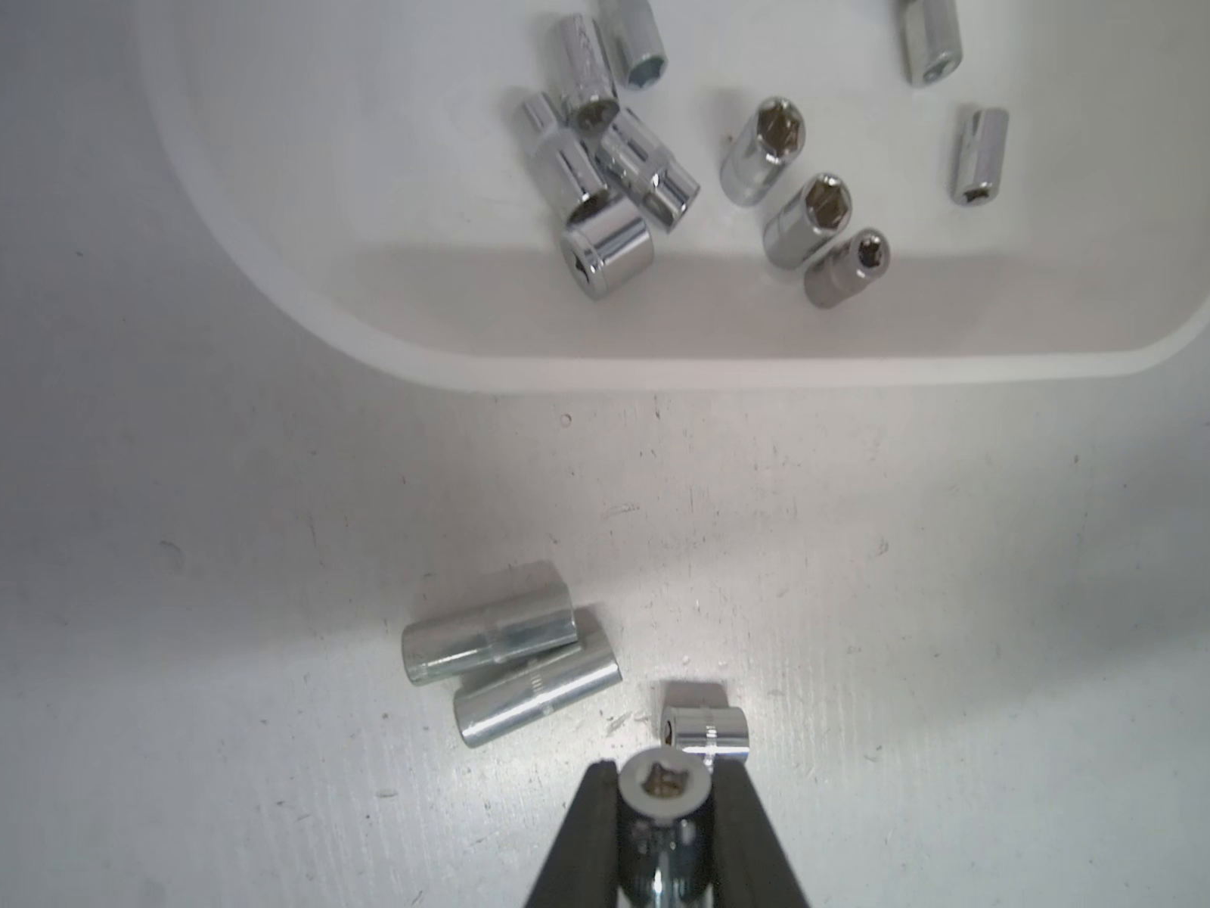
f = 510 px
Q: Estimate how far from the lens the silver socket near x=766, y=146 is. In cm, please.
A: About 15 centimetres from the camera.
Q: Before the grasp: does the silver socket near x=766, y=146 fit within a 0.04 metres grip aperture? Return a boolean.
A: True
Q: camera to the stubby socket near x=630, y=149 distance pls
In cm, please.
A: I'd say 15 centimetres.
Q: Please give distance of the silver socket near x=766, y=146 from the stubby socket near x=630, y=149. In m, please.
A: 0.04 metres
